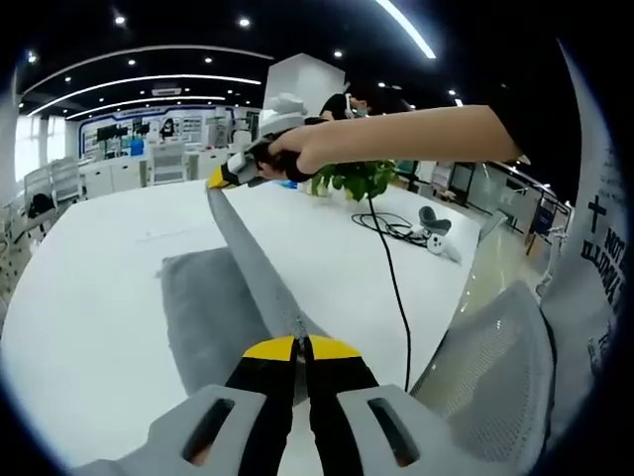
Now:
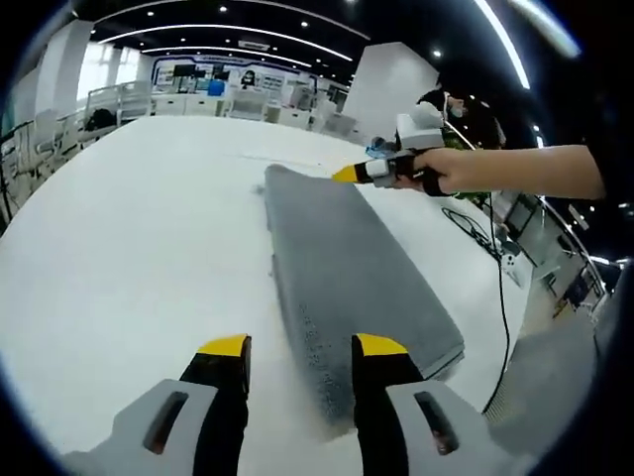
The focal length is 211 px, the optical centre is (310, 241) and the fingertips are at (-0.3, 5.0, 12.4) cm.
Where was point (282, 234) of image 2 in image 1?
[176, 321]
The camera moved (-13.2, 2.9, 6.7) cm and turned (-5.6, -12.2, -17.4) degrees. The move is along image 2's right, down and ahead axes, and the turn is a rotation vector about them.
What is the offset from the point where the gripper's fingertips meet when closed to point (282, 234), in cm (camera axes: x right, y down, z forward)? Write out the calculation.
Same point in image 1: (176, 321)
Lens distortion: too large to triangulate
Estimated depth ≈ 23.4 cm
Right of the camera = (x - centre x) × depth / focal length = (282 - 310) × 23.4 / 211 = -3.1 cm
Down from the camera = (y - centre y) × depth / focal length = (234 - 241) × 23.4 / 211 = -0.8 cm
Offset = (right, down, depth) - fingertips = (-3.1, -0.8, 23.4) - (-0.3, 5.0, 12.4) = (-2.8, -5.8, 11.0) cm
Between the fingers? no
